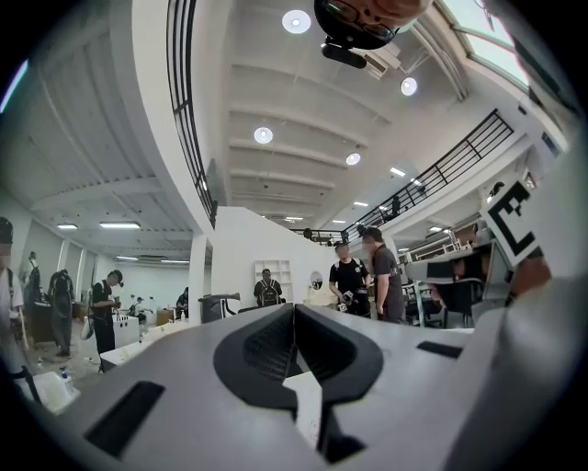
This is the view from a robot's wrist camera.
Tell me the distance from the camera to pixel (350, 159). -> around 4.45 m
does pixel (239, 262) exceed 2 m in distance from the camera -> yes
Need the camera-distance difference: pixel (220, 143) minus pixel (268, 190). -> around -3.98 m
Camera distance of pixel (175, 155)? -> around 1.30 m
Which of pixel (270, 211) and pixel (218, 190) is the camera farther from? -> pixel (270, 211)
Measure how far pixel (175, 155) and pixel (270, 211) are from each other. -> around 8.20 m
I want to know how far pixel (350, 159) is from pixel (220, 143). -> around 4.42 m
